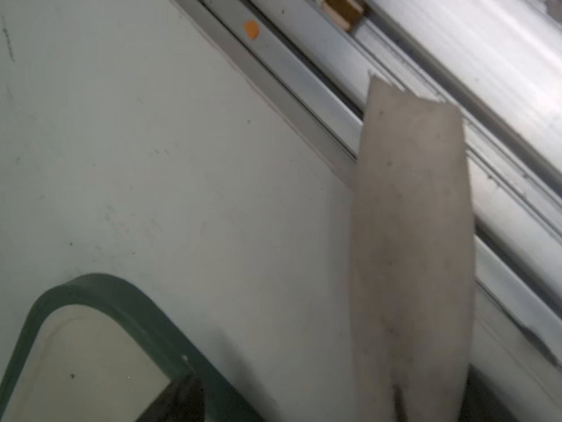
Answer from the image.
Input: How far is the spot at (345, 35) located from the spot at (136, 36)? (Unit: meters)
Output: 0.070m
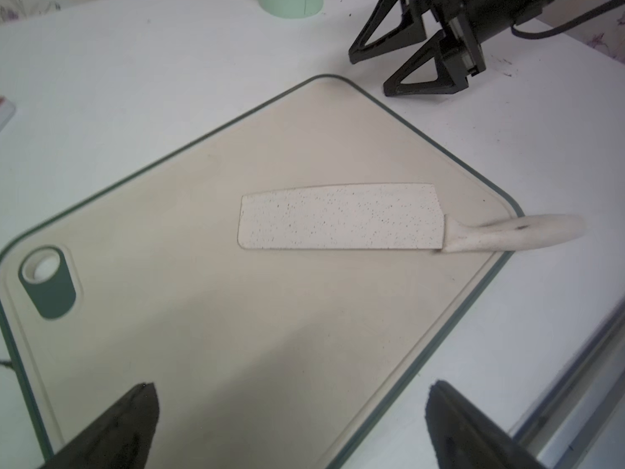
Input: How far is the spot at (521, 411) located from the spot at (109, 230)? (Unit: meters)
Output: 0.354m
